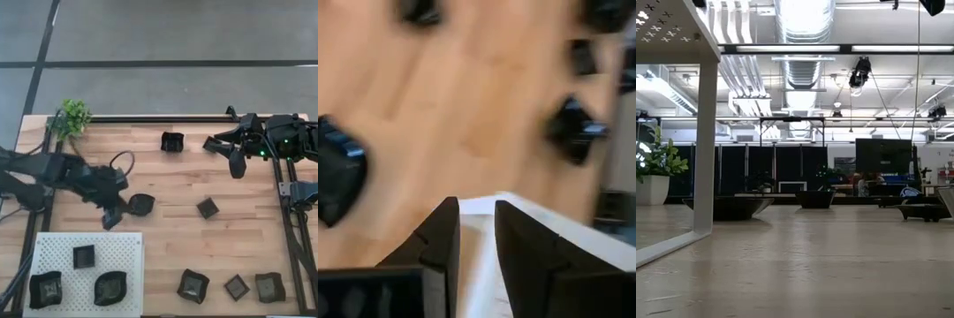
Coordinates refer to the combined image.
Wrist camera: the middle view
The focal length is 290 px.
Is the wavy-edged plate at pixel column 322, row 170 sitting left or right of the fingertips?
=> Pretty sure it's left.
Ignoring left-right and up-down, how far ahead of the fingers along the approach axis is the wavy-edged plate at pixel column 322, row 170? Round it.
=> Close to 17 cm.
